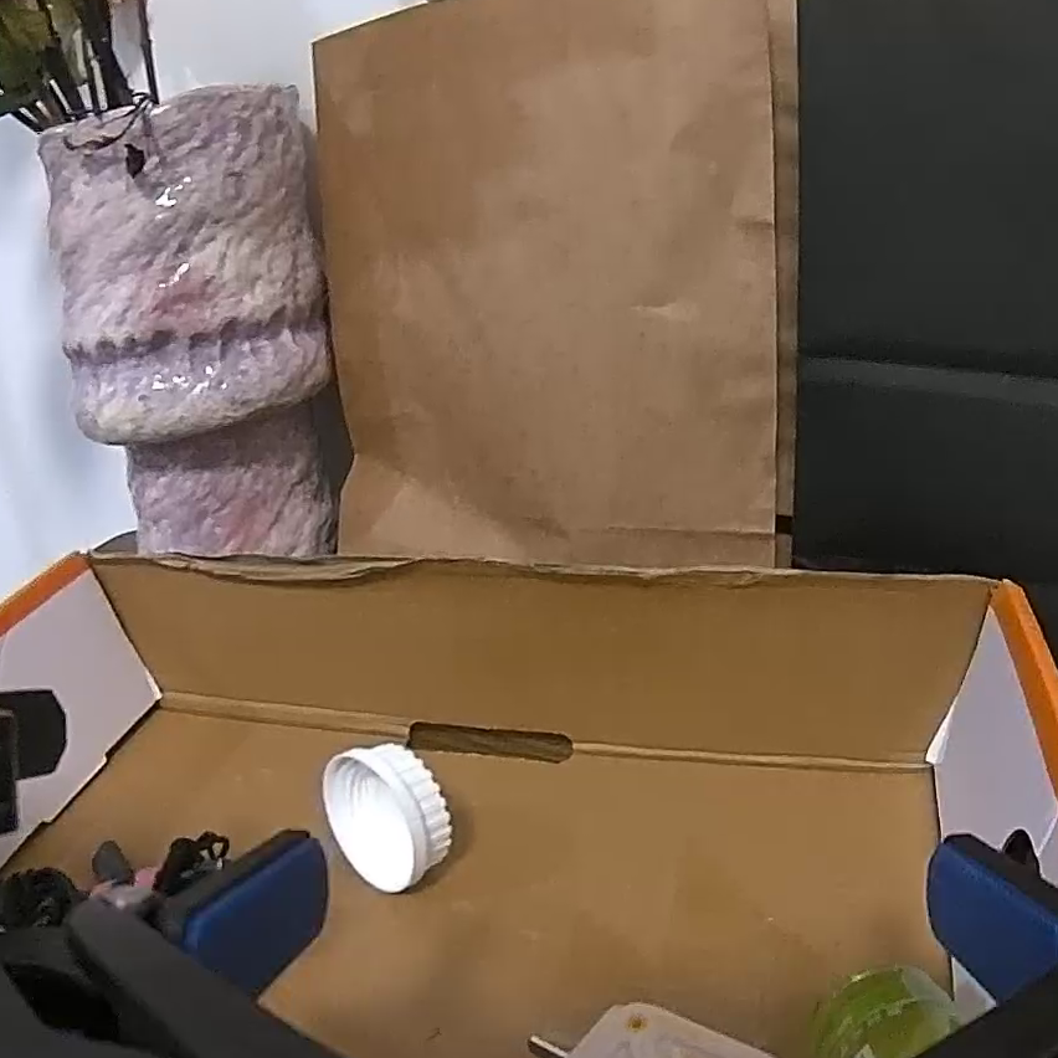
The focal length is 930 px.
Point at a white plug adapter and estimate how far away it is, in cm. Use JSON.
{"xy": [655, 1056], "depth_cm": 16.5}
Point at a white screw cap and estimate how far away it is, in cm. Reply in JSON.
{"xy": [390, 820], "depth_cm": 24.3}
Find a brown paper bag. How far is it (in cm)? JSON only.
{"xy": [555, 261], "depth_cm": 32.0}
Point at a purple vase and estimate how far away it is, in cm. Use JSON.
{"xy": [195, 311], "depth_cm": 33.5}
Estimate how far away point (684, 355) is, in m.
0.32
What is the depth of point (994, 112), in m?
0.21
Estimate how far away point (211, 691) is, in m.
0.33
